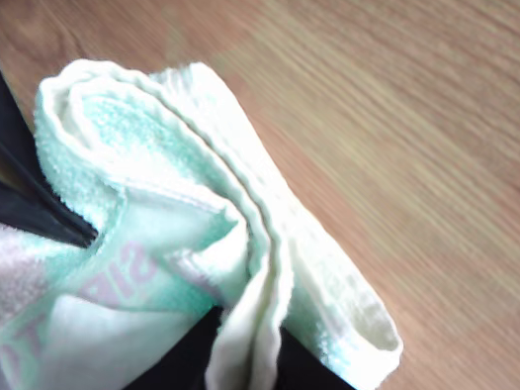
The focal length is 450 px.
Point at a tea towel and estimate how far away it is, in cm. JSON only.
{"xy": [195, 176], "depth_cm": 12.3}
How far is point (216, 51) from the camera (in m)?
0.150
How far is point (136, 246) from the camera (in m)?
0.132
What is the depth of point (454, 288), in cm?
12.0
